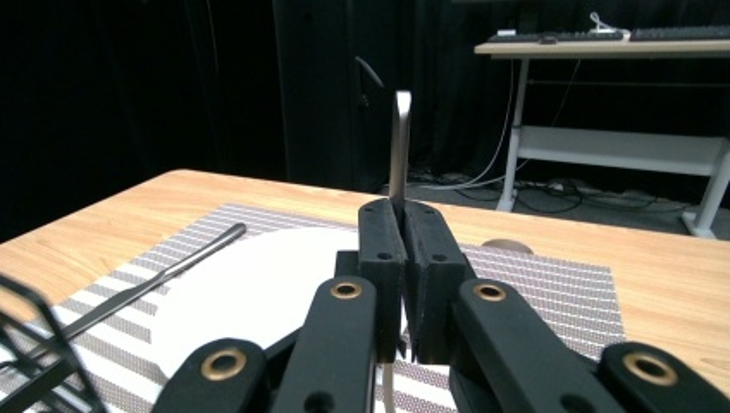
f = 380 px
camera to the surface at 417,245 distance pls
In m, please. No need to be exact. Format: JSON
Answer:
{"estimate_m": 0.09}
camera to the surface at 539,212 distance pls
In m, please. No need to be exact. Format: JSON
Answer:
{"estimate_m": 1.67}
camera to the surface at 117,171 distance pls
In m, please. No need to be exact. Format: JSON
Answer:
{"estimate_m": 1.24}
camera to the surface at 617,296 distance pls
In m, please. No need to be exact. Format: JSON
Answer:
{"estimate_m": 0.30}
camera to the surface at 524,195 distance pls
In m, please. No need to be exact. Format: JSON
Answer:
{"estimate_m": 1.83}
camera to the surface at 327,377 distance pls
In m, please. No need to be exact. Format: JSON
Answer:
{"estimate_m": 0.05}
